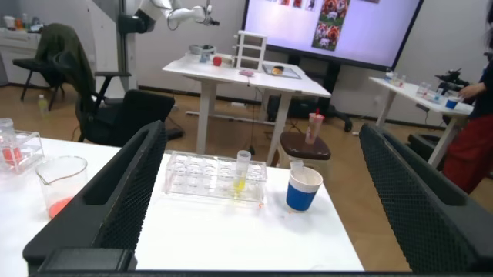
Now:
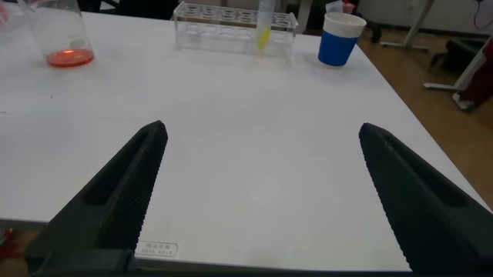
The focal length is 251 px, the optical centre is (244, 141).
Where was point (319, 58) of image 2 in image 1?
[287, 202]
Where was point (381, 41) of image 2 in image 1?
[353, 131]
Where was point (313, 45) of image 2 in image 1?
[282, 182]
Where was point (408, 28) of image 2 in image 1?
[375, 119]
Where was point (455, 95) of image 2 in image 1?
hidden
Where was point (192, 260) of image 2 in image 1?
out of view
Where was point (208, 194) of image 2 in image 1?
out of view
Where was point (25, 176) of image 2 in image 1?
out of view
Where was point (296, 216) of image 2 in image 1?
out of view
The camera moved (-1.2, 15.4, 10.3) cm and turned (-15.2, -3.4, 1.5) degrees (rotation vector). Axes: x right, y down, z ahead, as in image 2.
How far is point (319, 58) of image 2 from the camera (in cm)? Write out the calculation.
Match in image 1: (287, 202)
Lens distortion: small
With the camera's turn undone = (287, 202) rotated by (15.2, 3.4, -1.5) degrees = (302, 133)
Disparity in y = 133 - 58 = 75 px
Pixels from centre = 133 - 141 = -8 px
Depth = (focal length * move down - pixels from centre * move ahead) / disparity = (251 * 15.4 - (-8) * 10.3) / 75 = (3865.4 - (-82.4)) / 75 = 3947.8 / 75 = 52.6 cm
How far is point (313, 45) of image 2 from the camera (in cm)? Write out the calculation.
Match in image 1: (282, 182)
Lens distortion: small
With the camera's turn undone = (282, 182) rotated by (15.2, 3.4, -1.5) degrees = (297, 114)
Disparity in y = 114 - 45 = 69 px
Pixels from centre = 114 - 141 = -27 px
Depth = (focal length * move down - pixels from centre * move ahead) / disparity = (251 * 15.4 - (-27) * 10.3) / 69 = (3865.4 - (-278.1)) / 69 = 4143.5 / 69 = 60.1 cm
